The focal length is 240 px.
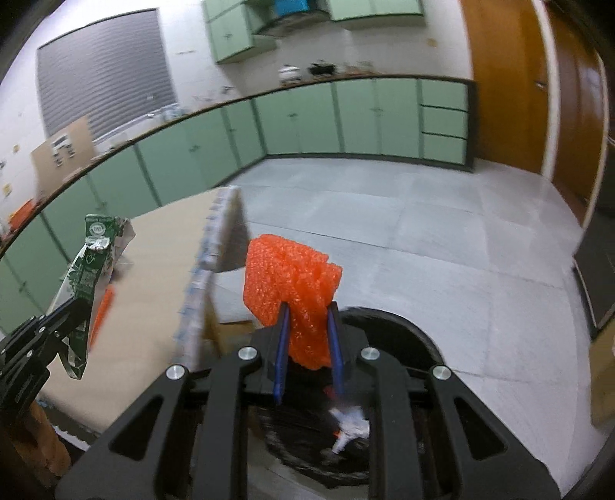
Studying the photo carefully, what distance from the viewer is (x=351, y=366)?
0.07 metres

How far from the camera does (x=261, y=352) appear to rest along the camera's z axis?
0.262 ft

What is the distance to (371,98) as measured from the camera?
1572mm

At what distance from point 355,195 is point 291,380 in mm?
1258

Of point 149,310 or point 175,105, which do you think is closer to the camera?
point 149,310

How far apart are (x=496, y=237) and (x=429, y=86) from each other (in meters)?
1.21

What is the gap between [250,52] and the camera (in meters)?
1.93

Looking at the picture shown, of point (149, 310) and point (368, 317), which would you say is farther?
point (368, 317)

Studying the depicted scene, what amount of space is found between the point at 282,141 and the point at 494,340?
2419mm

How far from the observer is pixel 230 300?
0.95m

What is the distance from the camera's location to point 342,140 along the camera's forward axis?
196.3 centimetres

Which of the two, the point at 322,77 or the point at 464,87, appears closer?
the point at 464,87

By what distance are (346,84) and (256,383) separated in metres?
2.11

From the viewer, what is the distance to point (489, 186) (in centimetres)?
134.8

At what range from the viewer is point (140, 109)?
4.908 feet

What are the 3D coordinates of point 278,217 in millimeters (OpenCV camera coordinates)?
(-195, -208, 1415)

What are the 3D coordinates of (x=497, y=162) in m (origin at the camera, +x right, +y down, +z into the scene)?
(1.891, -0.895, 1.685)
